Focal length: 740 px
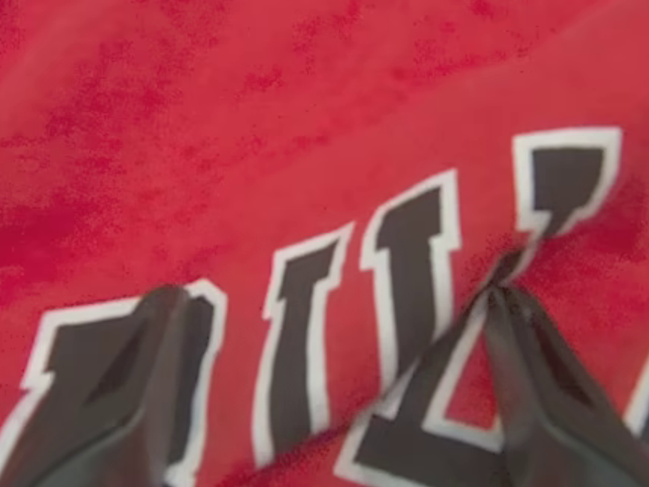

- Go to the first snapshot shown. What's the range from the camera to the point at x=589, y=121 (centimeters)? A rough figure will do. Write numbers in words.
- ten centimetres
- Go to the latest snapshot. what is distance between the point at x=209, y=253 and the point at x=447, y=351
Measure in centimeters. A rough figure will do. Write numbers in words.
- four centimetres
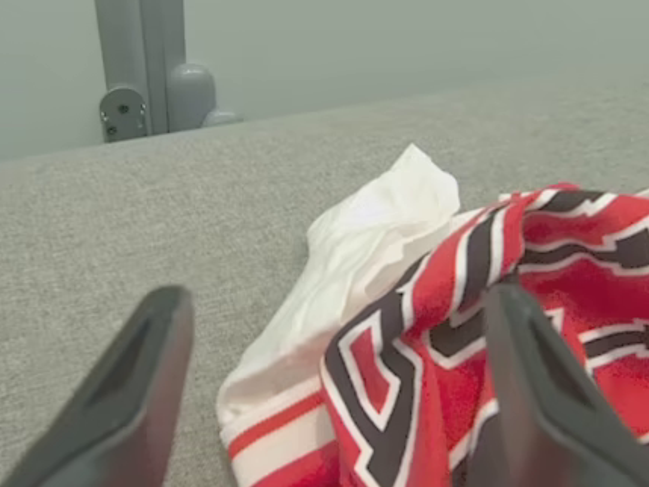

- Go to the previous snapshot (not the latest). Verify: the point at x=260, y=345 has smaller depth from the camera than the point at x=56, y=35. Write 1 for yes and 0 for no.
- 1
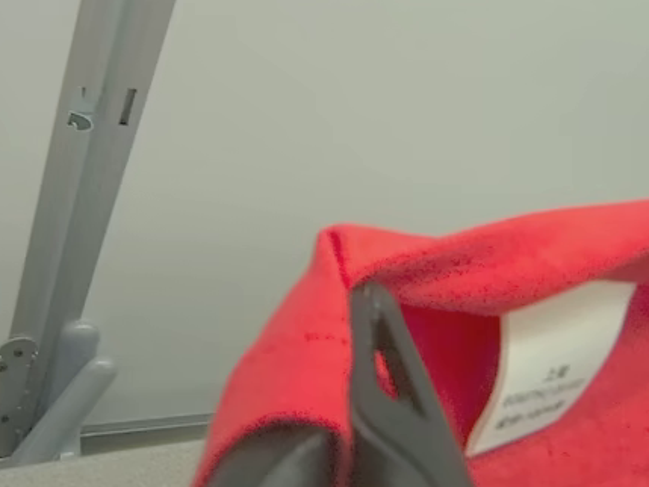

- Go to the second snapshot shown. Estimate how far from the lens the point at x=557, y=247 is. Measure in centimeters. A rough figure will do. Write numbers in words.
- fifteen centimetres
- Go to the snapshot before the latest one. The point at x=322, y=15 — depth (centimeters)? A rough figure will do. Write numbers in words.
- sixty-five centimetres
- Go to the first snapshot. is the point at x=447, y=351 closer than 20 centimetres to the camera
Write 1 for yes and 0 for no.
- 1
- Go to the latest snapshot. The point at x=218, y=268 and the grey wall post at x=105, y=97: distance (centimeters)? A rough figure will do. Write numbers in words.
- twenty-four centimetres
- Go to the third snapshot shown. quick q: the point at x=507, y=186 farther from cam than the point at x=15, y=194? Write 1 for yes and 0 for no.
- 1
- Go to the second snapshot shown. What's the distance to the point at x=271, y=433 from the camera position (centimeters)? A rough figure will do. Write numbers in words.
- sixteen centimetres
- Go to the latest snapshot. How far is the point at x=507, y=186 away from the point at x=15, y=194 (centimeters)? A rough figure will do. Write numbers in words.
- fifty-eight centimetres
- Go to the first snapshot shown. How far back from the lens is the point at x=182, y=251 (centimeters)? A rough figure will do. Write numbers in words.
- eleven centimetres
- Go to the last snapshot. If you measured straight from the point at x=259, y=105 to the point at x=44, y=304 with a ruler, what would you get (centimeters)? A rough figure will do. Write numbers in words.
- twenty-seven centimetres
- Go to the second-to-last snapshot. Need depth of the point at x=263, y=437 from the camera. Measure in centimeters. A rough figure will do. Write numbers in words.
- sixteen centimetres
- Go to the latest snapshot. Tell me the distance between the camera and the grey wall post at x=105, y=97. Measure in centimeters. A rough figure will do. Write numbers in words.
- sixty centimetres
